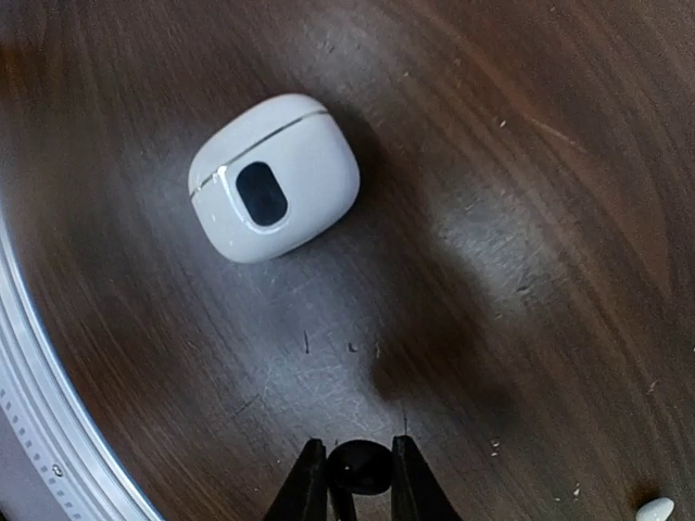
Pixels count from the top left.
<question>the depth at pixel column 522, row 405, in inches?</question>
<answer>Looks like 4 in.</answer>
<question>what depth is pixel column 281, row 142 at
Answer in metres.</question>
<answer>Looks like 0.10 m.</answer>
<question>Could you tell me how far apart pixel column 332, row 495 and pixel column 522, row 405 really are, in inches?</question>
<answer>Roughly 3 in.</answer>
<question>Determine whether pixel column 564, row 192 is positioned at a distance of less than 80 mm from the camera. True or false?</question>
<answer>False.</answer>
